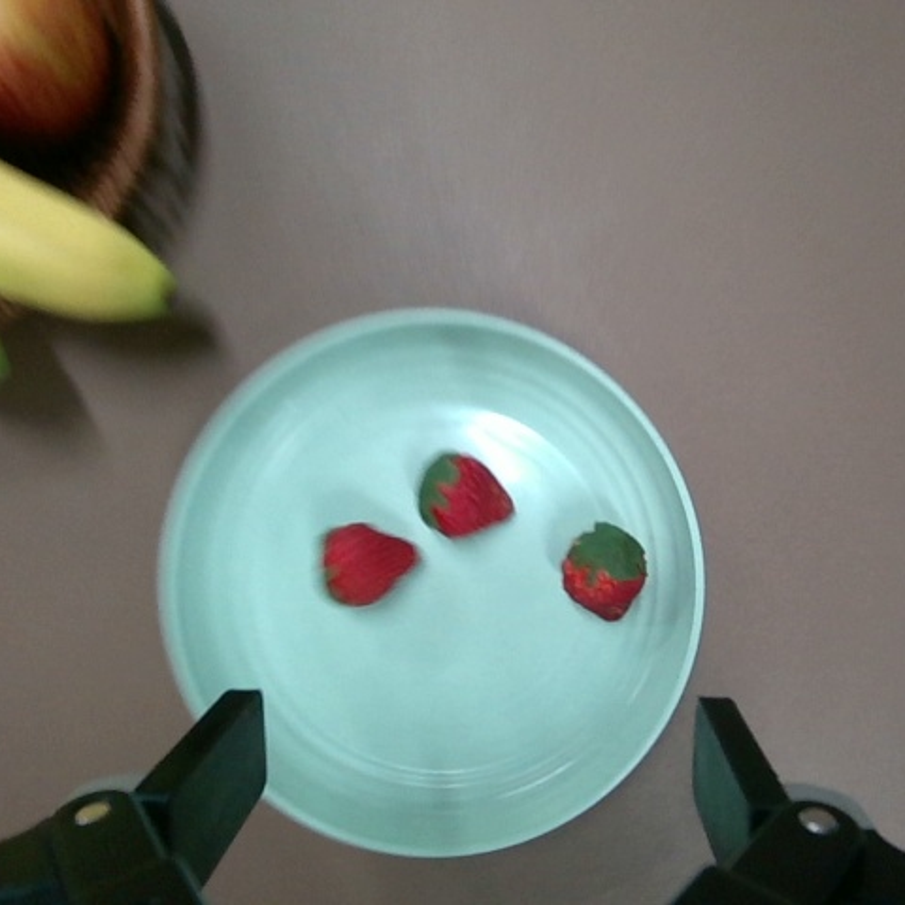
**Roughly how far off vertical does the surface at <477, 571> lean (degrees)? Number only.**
89

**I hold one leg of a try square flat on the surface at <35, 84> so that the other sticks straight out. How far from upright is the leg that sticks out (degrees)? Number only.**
75

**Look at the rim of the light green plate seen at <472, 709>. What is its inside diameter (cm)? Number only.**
19.1

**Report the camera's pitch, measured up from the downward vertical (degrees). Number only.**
8

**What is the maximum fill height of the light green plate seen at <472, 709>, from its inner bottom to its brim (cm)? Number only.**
2.0

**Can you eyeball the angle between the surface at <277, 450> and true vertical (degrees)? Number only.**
63

